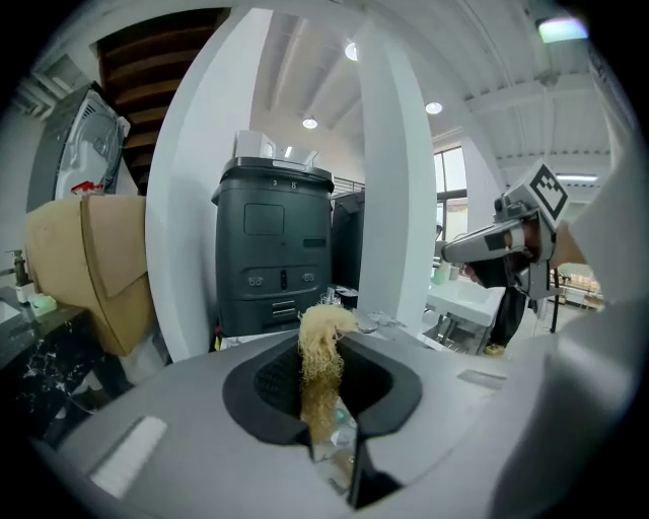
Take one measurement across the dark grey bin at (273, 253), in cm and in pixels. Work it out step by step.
True size ≈ 50.7 cm
Opposite edges: (215, 246), (331, 240)
Size in the image = √((331 - 215)² + (246 - 240)²) = 116 px
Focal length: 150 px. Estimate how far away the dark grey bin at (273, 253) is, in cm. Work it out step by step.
Depth = focal length · true size / size in the image = 150 · 50.7 / 116 = 65.6 cm
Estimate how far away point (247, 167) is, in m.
0.49
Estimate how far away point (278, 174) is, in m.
0.56
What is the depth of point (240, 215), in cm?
53.7
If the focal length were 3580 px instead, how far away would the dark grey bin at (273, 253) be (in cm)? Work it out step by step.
Depth = focal length · true size / size in the image = 3580 · 50.7 / 116 = 1564.7 cm
